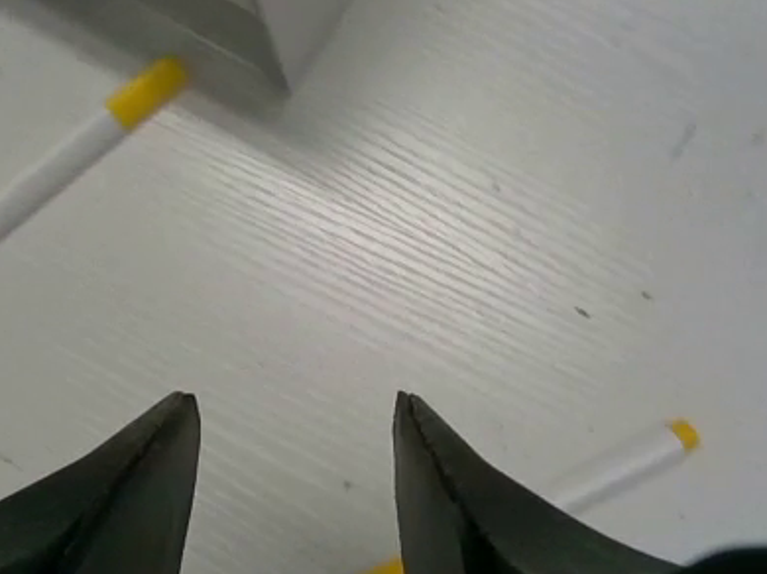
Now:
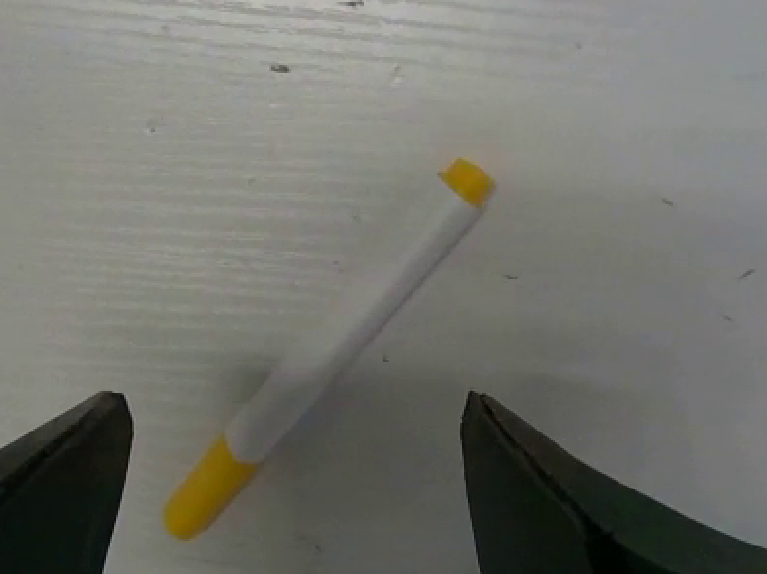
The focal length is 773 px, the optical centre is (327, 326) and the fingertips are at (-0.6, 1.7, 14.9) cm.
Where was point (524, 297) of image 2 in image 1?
[688, 531]
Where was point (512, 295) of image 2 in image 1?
[679, 529]
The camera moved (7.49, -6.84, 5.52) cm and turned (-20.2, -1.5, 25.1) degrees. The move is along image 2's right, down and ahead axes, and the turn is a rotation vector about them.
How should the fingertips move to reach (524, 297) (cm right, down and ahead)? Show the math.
Match in image 1: (688, 531)
Lens distortion: small
Corrected for the turn = (688, 531) rotated by (20.2, 1.5, -25.1) degrees = (709, 84)
Parallax in y = 84 - 297 = -213 px
Pixels from centre = 84 - 326 = -242 px
Depth = (focal length * move down - pixels from centre * move ahead) / parallax = (773 * (-6.84) - (-242) * 5.52) / (-213) = (-5287.32 - (-1335.84)) / (-213) = -3951.48 / (-213) = 18.6 cm
Right of the camera = (x - centre x) * depth / focal length = (524 - 327) * 18.6 / 773 = 4.7 cm
Down from the camera = (y - centre y) * depth / focal length = (297 - 326) * 18.6 / 773 = -0.7 cm
Offset = (right, down, depth) - fingertips = (4.7, -0.7, 18.6) - (-0.6, 1.7, 14.9) = (5.3, -2.4, 3.7) cm
Would closing now pinch that exact spot? no
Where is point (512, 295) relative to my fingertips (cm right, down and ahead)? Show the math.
Match in image 1: (679, 529)
Lens distortion: small
Corrected for the turn = (679, 529) rotated by (20.2, 1.5, -25.1) degrees = (700, 86)
Parallax in y = 86 - 295 = -209 px
Pixels from centre = 86 - 326 = -240 px
Depth = (focal length * move down - pixels from centre * move ahead) / parallax = (773 * (-6.84) - (-240) * 5.52) / (-209) = (-5287.32 - (-1324.8)) / (-209) = -3962.52 / (-209) = 19.0 cm
Right of the camera = (x - centre x) * depth / focal length = (512 - 327) * 19.0 / 773 = 4.5 cm
Down from the camera = (y - centre y) * depth / focal length = (295 - 326) * 19.0 / 773 = -0.8 cm
Offset = (right, down, depth) - fingertips = (4.5, -0.8, 19.0) - (-0.6, 1.7, 14.9) = (5.1, -2.5, 4.1) cm
Would closing now pinch that exact spot? no
